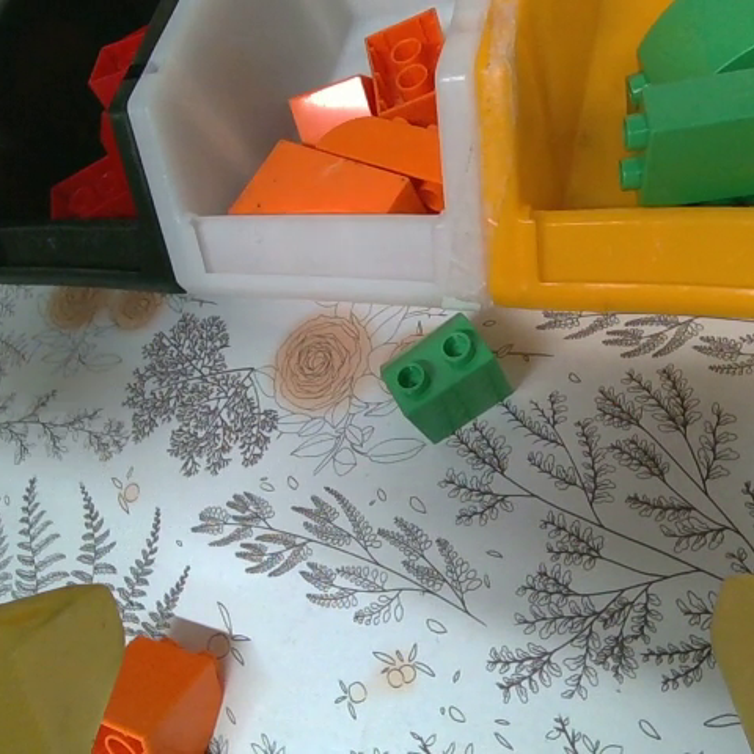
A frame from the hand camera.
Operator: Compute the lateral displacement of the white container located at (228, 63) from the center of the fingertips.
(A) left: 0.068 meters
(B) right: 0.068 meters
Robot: (A)
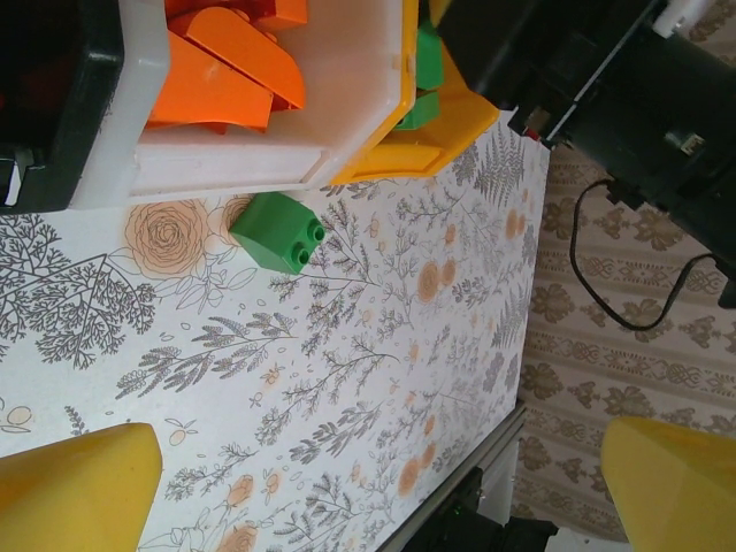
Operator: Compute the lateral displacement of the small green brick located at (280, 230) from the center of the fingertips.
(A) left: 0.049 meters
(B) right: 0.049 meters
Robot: (A)
